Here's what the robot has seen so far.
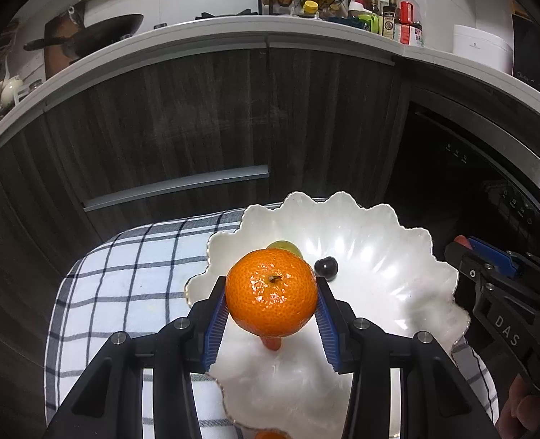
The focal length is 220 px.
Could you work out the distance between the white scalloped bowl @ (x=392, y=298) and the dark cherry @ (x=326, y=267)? Measured in 3D, the distance from the white scalloped bowl @ (x=392, y=298) to the dark cherry @ (x=326, y=267) is 3.8 inches.
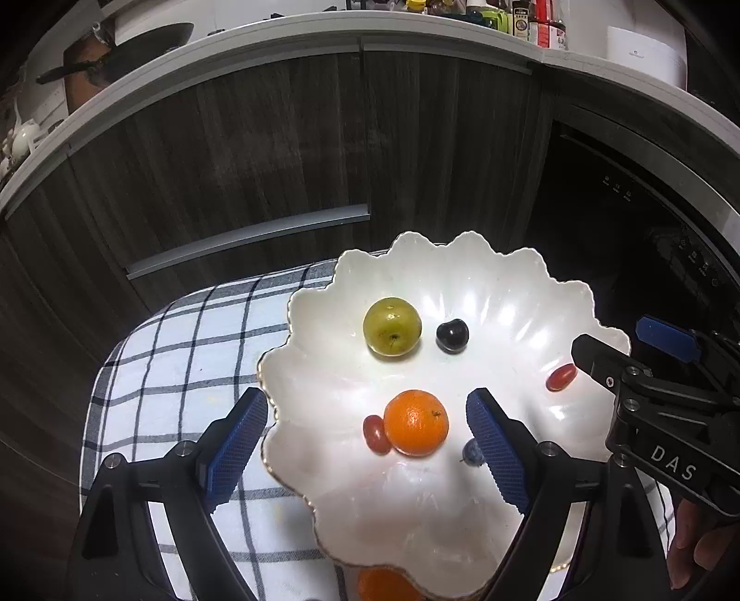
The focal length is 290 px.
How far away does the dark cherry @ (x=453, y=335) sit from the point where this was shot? The dark cherry @ (x=453, y=335) lies at roughly 9.2 inches from the camera.
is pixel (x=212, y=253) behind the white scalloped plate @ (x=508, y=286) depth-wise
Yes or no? yes
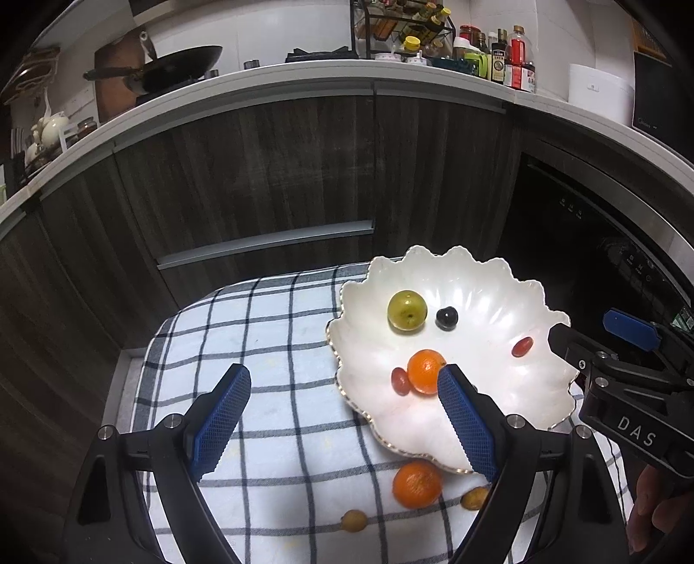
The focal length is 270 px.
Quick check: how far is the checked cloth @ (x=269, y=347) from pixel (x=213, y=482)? The distance separating the checked cloth @ (x=269, y=347) and pixel (x=213, y=482) is roughly 7.0 inches.
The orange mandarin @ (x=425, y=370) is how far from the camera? The distance from the camera to the orange mandarin @ (x=425, y=370) is 9.5 inches.
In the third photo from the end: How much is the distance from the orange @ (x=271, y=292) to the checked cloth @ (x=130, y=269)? The estimated distance from the checked cloth @ (x=130, y=269) to the orange @ (x=271, y=292) is 11.0 inches.
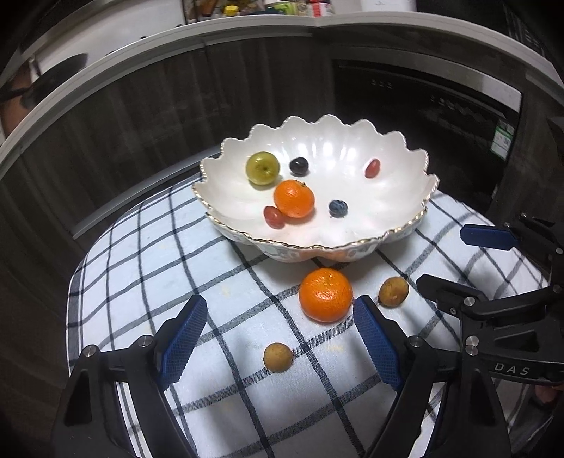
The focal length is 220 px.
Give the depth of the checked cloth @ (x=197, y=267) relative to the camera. The estimated depth of the checked cloth @ (x=197, y=267) from the camera is 9.0 inches.
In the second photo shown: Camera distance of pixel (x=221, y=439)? The depth at pixel (x=221, y=439) is 2.9 inches.
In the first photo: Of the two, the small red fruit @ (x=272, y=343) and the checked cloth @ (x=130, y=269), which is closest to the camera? Measured from the camera, the closer of the small red fruit @ (x=272, y=343) and the checked cloth @ (x=130, y=269) is the small red fruit.
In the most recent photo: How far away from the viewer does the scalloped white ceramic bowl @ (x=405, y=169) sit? The range from the camera to the scalloped white ceramic bowl @ (x=405, y=169) is 9.5 inches.
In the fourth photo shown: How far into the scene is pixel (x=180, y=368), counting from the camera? From the lens, pixel (x=180, y=368) is about 2.9 inches away.
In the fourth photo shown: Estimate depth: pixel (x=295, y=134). Pixel (x=295, y=134) lies at roughly 13.0 inches from the camera.
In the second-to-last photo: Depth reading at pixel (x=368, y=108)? Seen from the camera, pixel (x=368, y=108) lies at a depth of 17.7 inches.
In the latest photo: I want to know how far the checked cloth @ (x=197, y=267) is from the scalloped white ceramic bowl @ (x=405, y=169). The distance separating the checked cloth @ (x=197, y=267) and the scalloped white ceramic bowl @ (x=405, y=169) is roughly 11.3 inches.
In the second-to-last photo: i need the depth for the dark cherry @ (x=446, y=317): Relative to the camera, the dark cherry @ (x=446, y=317) sits at a depth of 12.3 inches.
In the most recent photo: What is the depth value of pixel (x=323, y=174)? Pixel (x=323, y=174) appears at a camera distance of 12.2 inches.
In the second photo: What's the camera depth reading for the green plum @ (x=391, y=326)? The distance from the camera to the green plum @ (x=391, y=326) is 8.6 inches.
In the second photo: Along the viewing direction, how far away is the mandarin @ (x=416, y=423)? Seen from the camera, the mandarin @ (x=416, y=423) lies at a depth of 6.6 inches.
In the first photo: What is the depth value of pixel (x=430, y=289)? The depth at pixel (x=430, y=289) is 7.8 inches.
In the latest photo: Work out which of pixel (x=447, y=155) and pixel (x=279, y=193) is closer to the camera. Of pixel (x=279, y=193) and pixel (x=447, y=155), the one nearer the lens is pixel (x=279, y=193).
